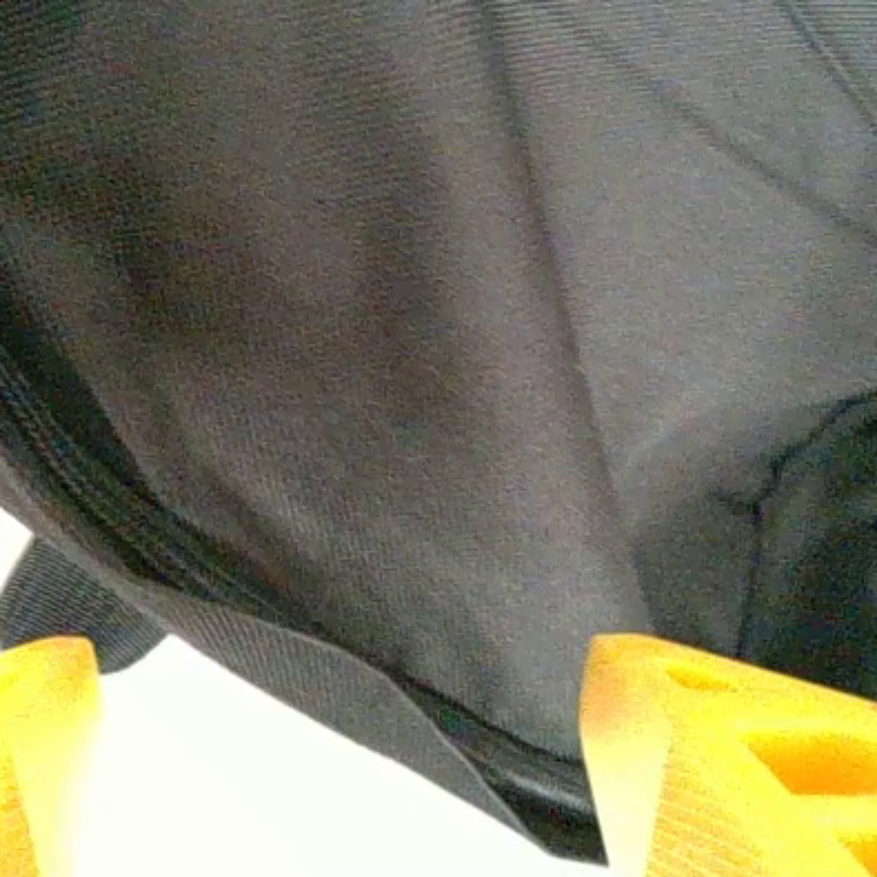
<question>lateral offset of the backpack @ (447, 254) from the gripper fingers? Tell me briefly.</question>
<answer>Close to 1.9 cm right.</answer>
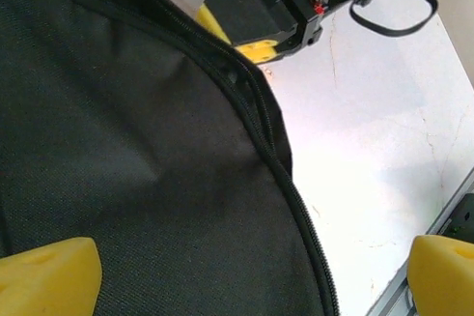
<question>lateral offset of the zip @ (222, 47) from the gripper fingers? Tell me briefly.</question>
<answer>Close to 2.0 cm left.</answer>
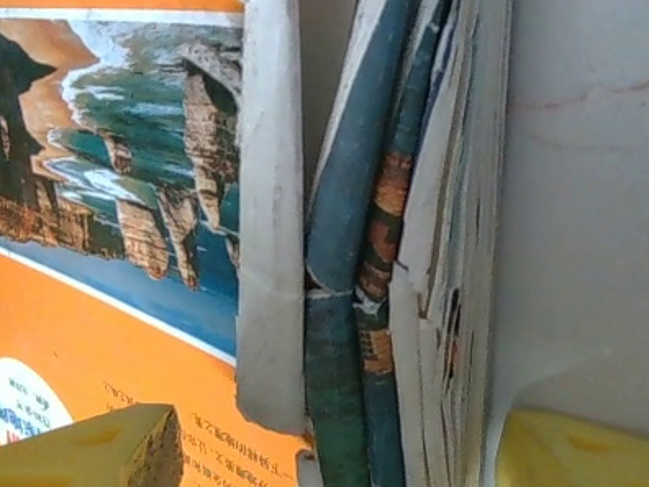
<question>lateral offset of the orange book from the gripper fingers? Tell me briefly.</question>
<answer>Close to 4.9 cm left.</answer>
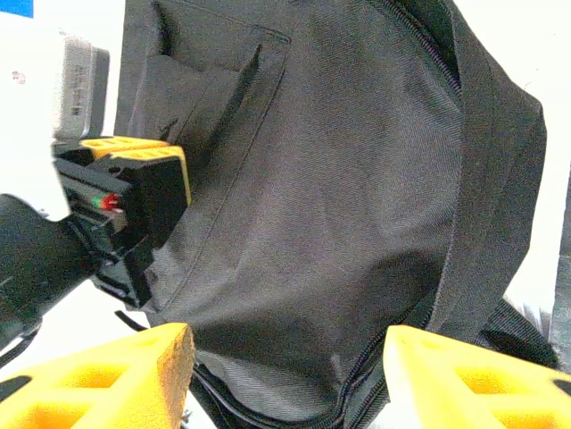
<question>lateral offset of the black backpack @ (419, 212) from the gripper fingers? Tell me briefly.</question>
<answer>Close to 7.8 cm right.</answer>
